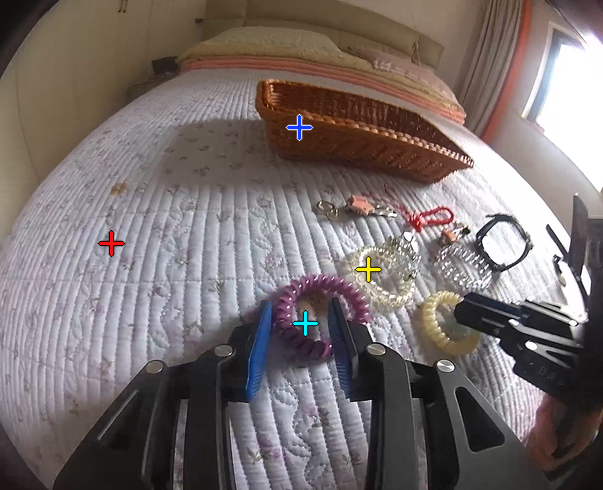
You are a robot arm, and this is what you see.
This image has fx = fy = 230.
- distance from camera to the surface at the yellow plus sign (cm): 16.3
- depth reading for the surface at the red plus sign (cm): 13.1
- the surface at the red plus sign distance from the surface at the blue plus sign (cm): 18.5
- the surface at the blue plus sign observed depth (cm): 18.9
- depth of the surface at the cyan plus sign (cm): 12.7
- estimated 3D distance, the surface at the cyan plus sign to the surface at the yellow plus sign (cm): 6.5
